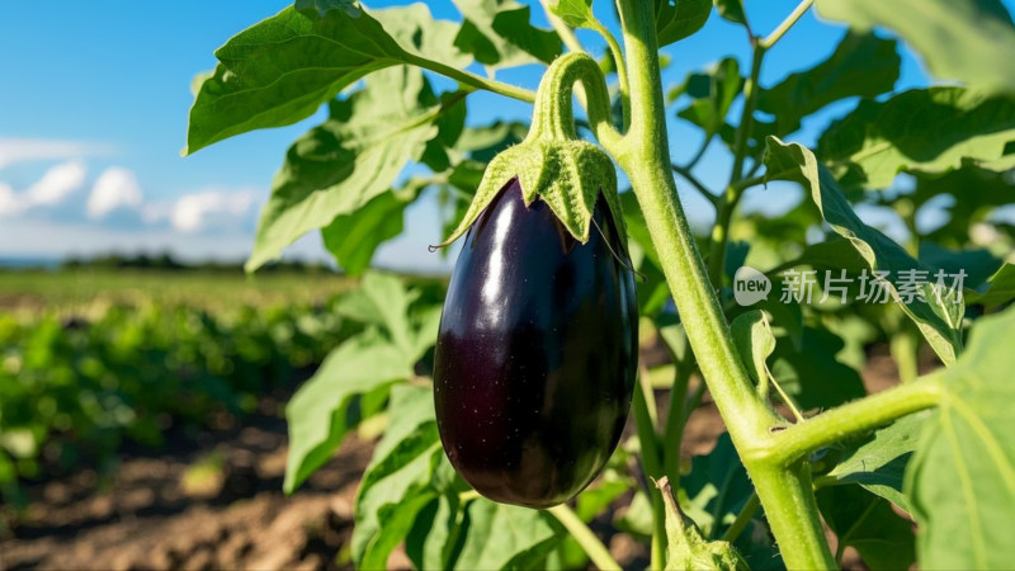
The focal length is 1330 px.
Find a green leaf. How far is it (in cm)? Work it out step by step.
Pixel: (869, 246)
Edges: (770, 137), (961, 350)
Size in pixels = √((961 − 770)² + (350 − 137)²) = 286 px
True size ≈ 13.5 cm
Depth = focal length × true size / size in pixels = 1330 × 13.5 / 286 = 62.8 cm
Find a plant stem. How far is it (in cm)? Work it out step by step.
Pixel: (854, 419)
Edges: (770, 452), (939, 386)
Size in pixels = √((939 − 770)² + (452 − 386)²) = 181 px
True size ≈ 7.2 cm
Depth = focal length × true size / size in pixels = 1330 × 7.2 / 181 = 52.9 cm
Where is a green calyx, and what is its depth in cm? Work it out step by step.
Pixel: (556, 155)
Edges: (447, 244), (591, 59)
Size in pixels = √((591 − 447)² + (244 − 59)²) = 234 px
True size ≈ 11.6 cm
Depth = focal length × true size / size in pixels = 1330 × 11.6 / 234 = 65.9 cm
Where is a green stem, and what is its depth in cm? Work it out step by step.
Pixel: (733, 174)
Edges: (713, 283), (759, 45)
Size in pixels = √((759 − 713)² + (283 − 45)²) = 242 px
True size ≈ 15.2 cm
Depth = focal length × true size / size in pixels = 1330 × 15.2 / 242 = 83.5 cm
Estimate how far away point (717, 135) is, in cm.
95.0
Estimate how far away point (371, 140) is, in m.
0.877
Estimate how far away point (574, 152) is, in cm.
65.1
